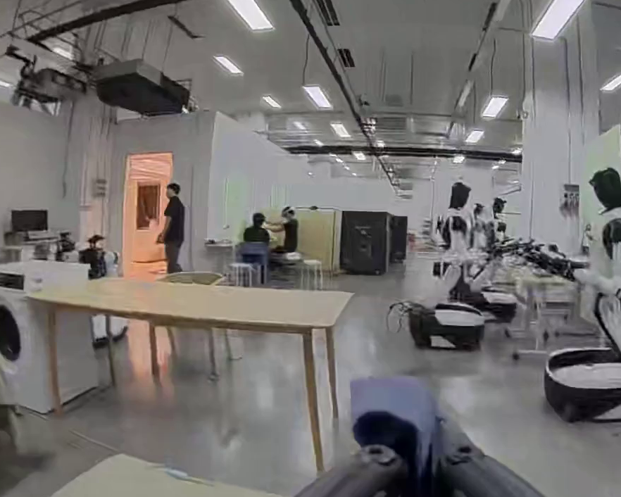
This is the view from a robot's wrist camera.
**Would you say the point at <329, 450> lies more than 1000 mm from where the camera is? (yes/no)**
Yes.

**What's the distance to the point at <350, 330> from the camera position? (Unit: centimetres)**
431.6 cm.

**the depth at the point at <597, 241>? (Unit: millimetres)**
1882 mm.

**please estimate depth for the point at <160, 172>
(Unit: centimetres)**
733.2 cm.

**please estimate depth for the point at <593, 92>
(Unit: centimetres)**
454.4 cm.

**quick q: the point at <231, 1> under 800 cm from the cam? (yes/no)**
Yes.

